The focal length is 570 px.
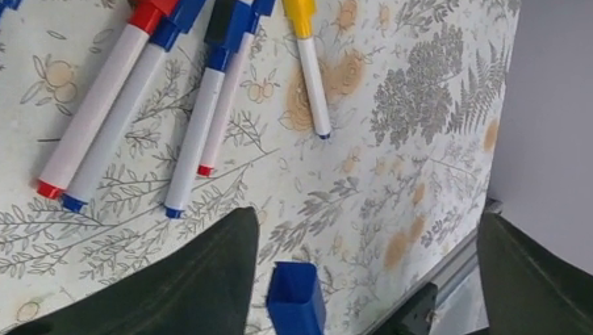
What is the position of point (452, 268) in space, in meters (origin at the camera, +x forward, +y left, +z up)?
(0.644, -0.183, -0.118)

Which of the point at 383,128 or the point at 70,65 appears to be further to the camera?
the point at 383,128

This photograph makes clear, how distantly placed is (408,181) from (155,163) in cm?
27.2

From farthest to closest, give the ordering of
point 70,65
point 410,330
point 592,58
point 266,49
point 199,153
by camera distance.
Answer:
point 592,58 > point 410,330 > point 266,49 > point 199,153 > point 70,65

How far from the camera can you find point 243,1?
0.847 feet

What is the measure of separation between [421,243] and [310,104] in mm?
267

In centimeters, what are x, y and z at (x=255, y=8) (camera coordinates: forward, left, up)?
(26.7, 1.8, 7.4)

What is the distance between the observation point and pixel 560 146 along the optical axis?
67.4 cm

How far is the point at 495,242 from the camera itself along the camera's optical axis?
0.121m

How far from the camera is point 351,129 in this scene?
389mm

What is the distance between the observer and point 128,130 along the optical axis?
0.779 ft

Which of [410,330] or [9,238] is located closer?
[9,238]

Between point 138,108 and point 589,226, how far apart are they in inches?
25.02

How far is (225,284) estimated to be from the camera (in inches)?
4.67

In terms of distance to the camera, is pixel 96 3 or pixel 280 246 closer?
pixel 96 3

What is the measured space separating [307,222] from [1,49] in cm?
21.8

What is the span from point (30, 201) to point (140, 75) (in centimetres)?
6.1

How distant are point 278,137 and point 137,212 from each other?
0.094 m

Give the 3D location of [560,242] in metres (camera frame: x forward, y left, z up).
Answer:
(0.719, -0.354, -0.101)

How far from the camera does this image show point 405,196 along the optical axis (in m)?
0.489

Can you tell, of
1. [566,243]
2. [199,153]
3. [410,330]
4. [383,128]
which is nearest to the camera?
[199,153]

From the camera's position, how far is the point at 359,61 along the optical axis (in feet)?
1.214

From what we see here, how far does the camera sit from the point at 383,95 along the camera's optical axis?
40.9 cm
